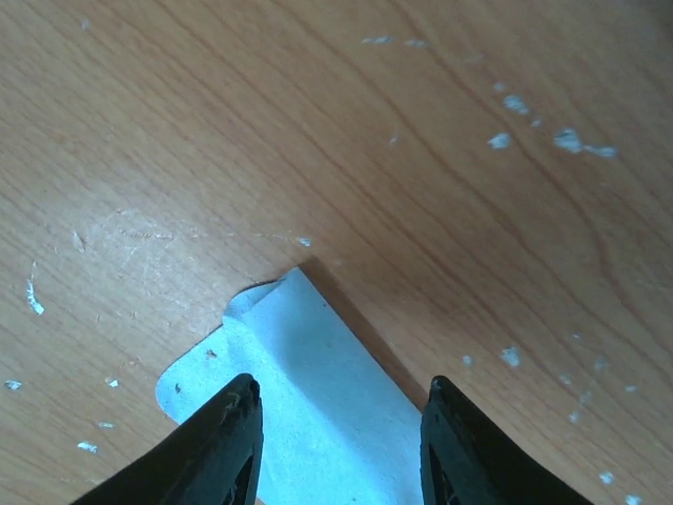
[request] Estimate how much forward motion is left before the fingertips draw even with the light-blue cloth near (x=342, y=430).
[reply] Approx. 15 mm
[request] From the hand camera, give the light-blue cloth near (x=342, y=430)'s vertical offset from the gripper centerline.
[reply] 32 mm down
